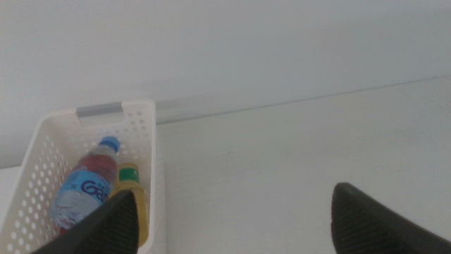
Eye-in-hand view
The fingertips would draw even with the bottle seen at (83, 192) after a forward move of 28.3 cm.
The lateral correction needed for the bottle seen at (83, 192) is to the left.
